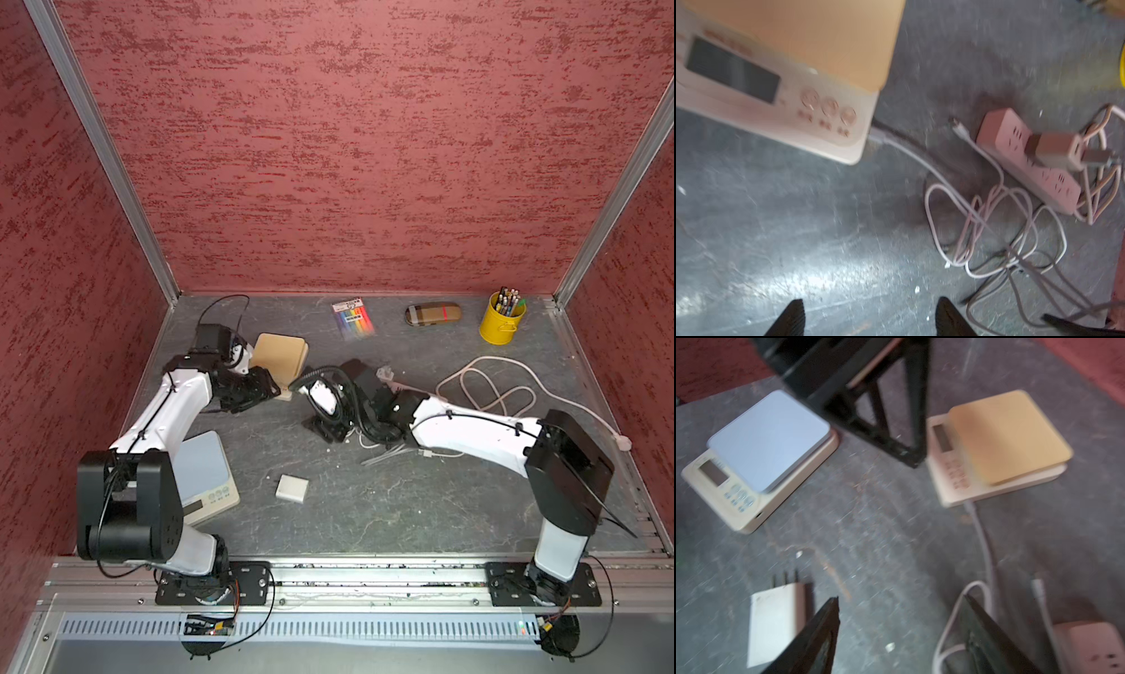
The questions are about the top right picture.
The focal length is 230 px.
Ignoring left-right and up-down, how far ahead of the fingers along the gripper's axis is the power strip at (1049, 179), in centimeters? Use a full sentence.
Projected onto the approach axis, the distance from the fingertips to the power strip at (1049, 179) comes to 21.0cm.

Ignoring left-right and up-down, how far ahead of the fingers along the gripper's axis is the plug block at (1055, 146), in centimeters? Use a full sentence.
Projected onto the approach axis, the distance from the fingertips to the plug block at (1055, 146) comes to 17.0cm.

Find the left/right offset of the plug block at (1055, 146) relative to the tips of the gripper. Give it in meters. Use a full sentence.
To be in line with the plug block at (1055, 146), the fingertips should slide 0.197m right.

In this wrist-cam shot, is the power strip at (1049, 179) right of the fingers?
yes

